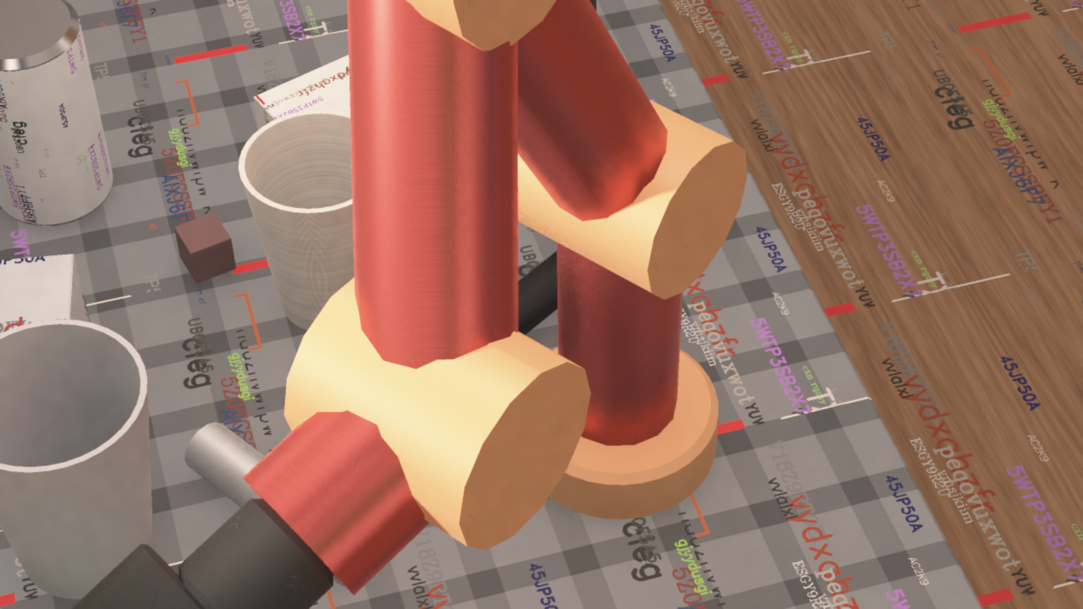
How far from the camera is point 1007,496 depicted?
1.869 meters

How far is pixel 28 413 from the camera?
1.023 meters

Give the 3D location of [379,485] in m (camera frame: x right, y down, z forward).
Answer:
(-0.057, 0.064, 0.752)

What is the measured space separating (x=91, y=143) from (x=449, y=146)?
0.502 metres

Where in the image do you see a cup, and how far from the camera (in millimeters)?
[304,179], 1139 millimeters

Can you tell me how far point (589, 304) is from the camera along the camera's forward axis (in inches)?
38.47

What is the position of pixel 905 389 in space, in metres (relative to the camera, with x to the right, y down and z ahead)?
(0.333, 0.078, 1.956)

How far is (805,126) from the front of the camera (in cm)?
220.3

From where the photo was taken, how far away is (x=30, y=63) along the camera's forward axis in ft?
3.667

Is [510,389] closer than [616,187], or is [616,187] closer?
[510,389]

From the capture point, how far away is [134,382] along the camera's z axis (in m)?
0.992

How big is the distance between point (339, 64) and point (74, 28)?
175mm

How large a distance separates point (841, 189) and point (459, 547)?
116.7cm

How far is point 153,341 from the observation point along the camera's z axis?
1143 millimetres

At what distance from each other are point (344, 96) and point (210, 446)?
26.2 cm

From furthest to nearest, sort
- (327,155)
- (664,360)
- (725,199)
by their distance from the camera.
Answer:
(327,155) > (664,360) > (725,199)

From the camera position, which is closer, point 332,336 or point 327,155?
point 332,336

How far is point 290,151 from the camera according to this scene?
3.691ft
